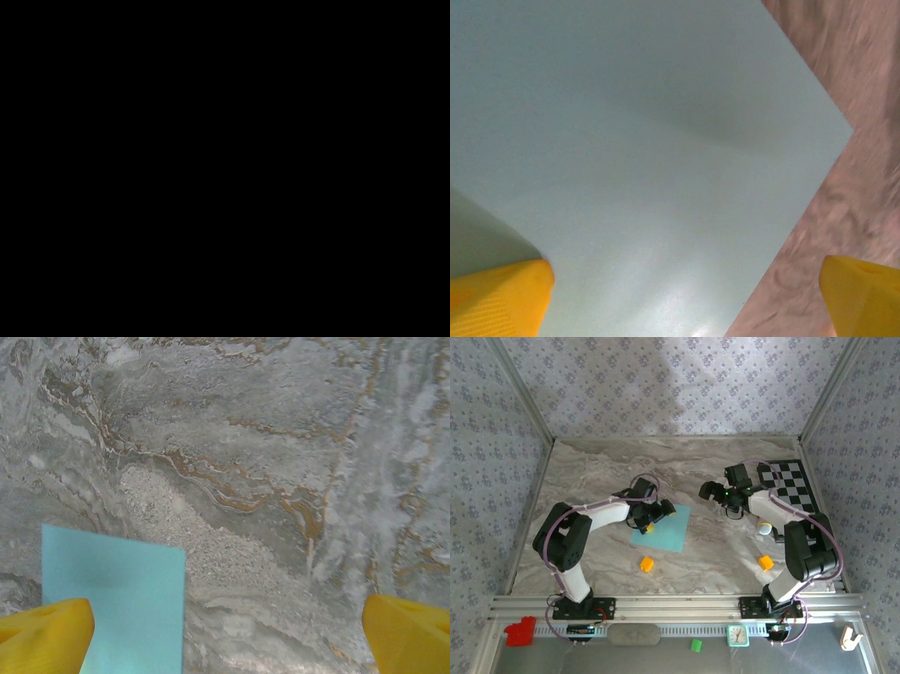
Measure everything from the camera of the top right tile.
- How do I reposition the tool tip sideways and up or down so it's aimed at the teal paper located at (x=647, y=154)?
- 12 mm to the left / 35 mm up
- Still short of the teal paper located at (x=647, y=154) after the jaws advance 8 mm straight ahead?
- Yes
